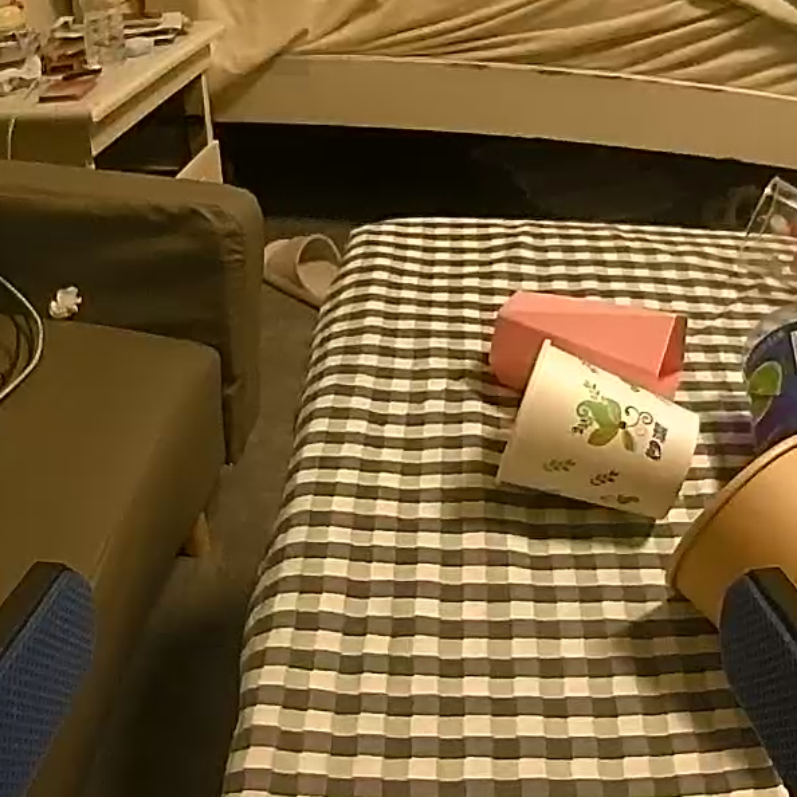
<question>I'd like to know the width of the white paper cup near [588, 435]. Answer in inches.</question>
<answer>2.2 inches</answer>
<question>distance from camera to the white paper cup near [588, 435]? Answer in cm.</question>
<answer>35.2 centimeters</answer>
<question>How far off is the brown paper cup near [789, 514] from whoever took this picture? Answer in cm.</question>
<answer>28.0 centimeters</answer>
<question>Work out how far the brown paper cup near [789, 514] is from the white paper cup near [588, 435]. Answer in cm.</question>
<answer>9.9 centimeters</answer>
